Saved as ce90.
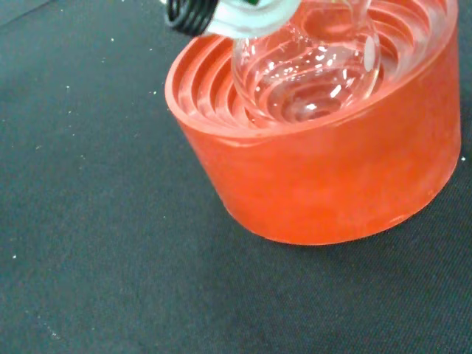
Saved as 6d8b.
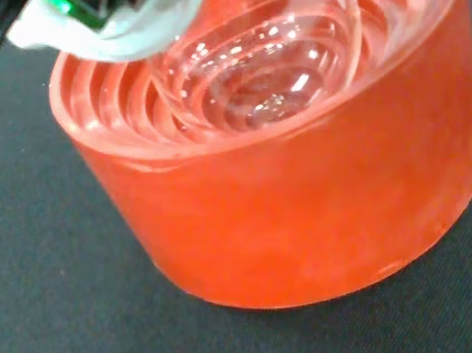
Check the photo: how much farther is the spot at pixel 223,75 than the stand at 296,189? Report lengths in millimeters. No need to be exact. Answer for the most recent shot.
The offset in depth of the spot at pixel 223,75 relative to the stand at 296,189 is 36 millimetres.
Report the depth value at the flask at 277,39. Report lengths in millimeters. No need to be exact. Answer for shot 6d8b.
The camera's distance to the flask at 277,39 comes out to 163 millimetres.
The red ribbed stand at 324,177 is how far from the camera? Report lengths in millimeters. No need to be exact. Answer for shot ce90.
The estimated depth of the red ribbed stand at 324,177 from the camera is 126 millimetres.
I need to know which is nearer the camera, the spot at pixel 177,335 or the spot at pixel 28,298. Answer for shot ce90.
Between the spot at pixel 177,335 and the spot at pixel 28,298, the one that comes first in depth is the spot at pixel 177,335.
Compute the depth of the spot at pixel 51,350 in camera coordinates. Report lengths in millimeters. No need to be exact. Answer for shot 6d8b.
From where the picture was taken, the spot at pixel 51,350 is about 169 millimetres away.
